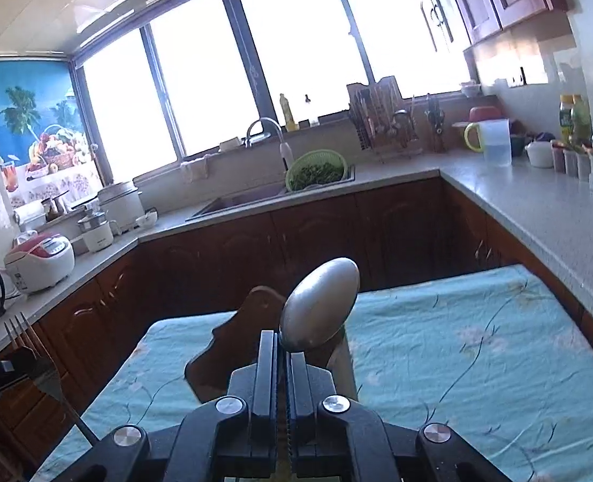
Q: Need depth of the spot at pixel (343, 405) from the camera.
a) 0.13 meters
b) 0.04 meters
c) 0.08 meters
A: c
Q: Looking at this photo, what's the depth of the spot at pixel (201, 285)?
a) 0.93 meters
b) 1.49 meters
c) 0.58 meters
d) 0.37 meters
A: b
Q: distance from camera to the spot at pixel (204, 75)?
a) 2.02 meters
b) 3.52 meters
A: a
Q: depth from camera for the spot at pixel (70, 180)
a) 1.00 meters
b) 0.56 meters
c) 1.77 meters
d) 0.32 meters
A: c
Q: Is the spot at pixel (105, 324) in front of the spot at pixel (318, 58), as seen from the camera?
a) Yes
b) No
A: a
